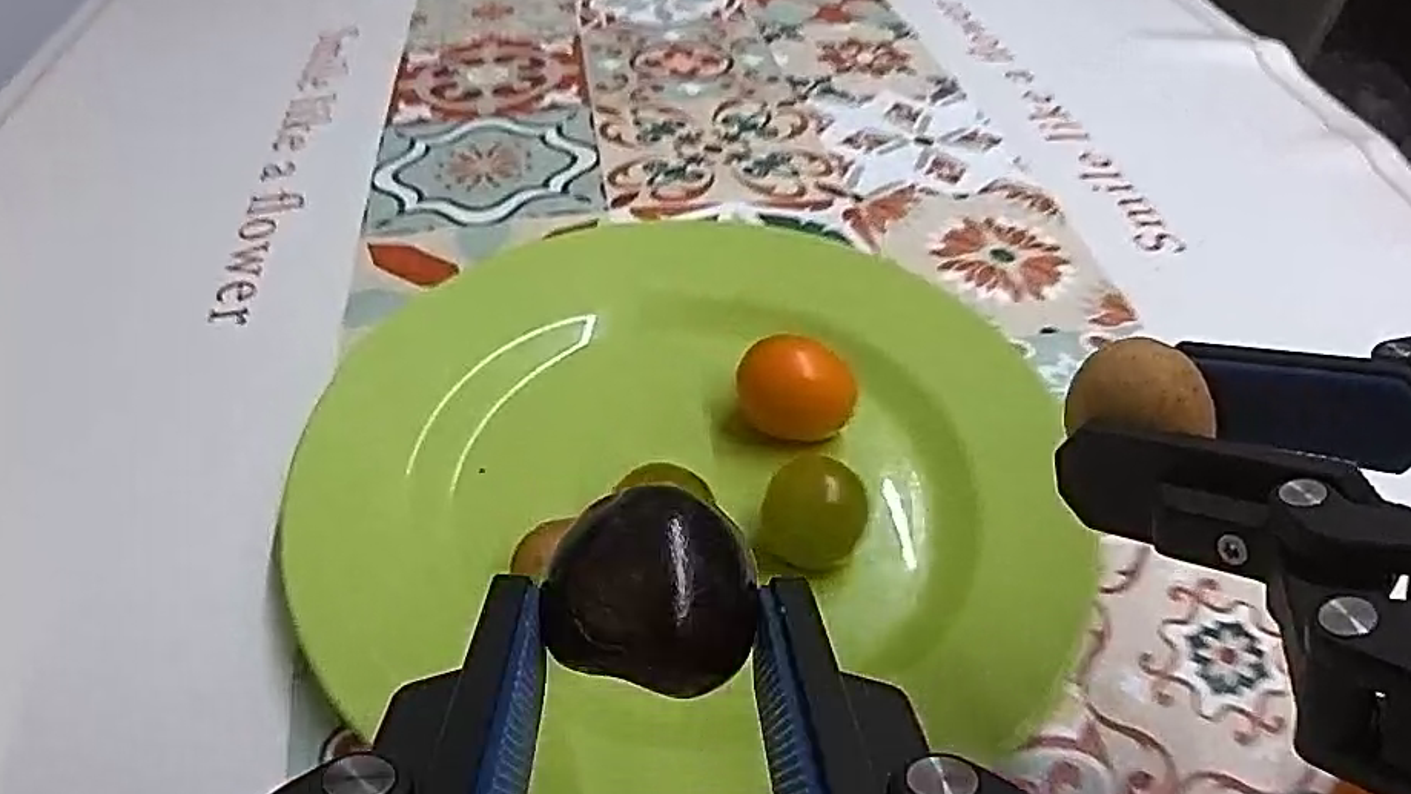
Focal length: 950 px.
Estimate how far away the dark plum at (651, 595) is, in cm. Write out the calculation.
True size ≈ 2.7 cm
Endpoints: (627, 684), (682, 484)
Size in the image = √((682 - 627)² + (684 - 484)²) = 207 px
Depth = focal length · true size / size in the image = 950 · 2.7 / 207 = 12.4 cm
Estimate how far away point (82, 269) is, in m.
0.35
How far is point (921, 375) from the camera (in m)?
0.28
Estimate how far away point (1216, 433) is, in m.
0.14
